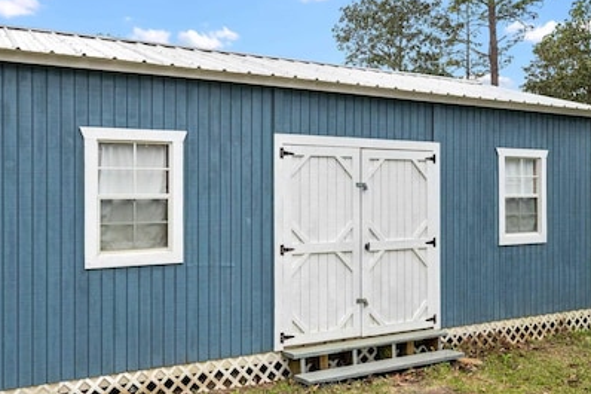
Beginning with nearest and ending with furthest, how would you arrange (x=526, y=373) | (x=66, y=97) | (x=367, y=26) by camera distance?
(x=66, y=97) < (x=526, y=373) < (x=367, y=26)

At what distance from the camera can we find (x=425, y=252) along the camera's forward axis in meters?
6.33

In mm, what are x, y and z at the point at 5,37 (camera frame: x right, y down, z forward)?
(-2536, -1389, 4748)

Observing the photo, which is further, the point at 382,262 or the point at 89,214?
the point at 382,262

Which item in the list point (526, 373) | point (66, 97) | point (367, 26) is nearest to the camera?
point (66, 97)

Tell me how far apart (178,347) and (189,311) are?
0.32m

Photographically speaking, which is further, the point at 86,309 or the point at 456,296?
the point at 456,296

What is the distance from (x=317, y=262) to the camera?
5.61m

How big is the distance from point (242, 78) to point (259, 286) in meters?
1.92

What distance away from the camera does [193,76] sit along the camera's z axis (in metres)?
4.88

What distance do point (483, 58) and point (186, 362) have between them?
19020 mm

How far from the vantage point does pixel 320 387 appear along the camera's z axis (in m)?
5.11

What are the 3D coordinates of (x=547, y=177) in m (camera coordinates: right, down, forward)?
(3.16, -0.24, 7.49)

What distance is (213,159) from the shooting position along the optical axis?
5054mm

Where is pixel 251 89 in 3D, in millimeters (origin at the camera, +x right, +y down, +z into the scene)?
(-418, -999, 5278)

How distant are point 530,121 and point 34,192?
232 inches

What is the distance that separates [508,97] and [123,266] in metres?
5.16

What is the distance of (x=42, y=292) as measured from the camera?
4.25 meters

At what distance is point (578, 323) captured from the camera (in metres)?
7.76

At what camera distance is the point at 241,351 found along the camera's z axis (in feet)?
16.9

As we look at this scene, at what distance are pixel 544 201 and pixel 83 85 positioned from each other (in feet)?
18.8

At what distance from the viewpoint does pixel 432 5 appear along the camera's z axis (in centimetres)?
2142
